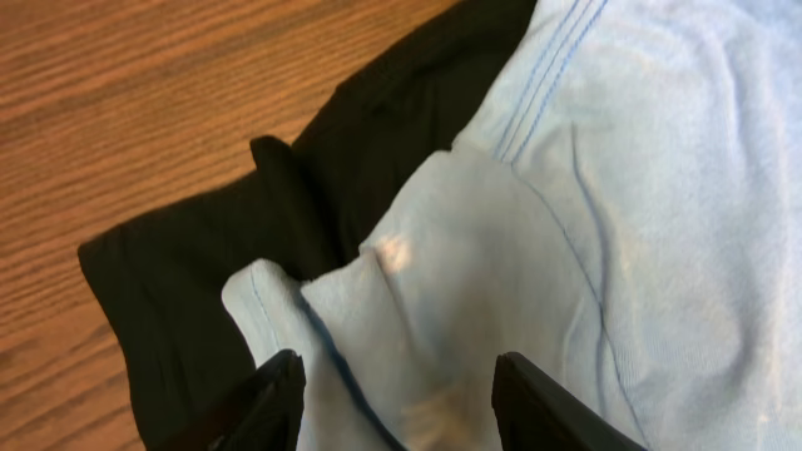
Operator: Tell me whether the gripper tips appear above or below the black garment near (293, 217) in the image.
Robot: Below.
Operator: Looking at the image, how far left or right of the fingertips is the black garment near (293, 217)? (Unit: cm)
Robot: Left: 3.2 cm.
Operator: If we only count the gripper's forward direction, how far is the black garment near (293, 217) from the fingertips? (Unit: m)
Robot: Roughly 0.043 m.
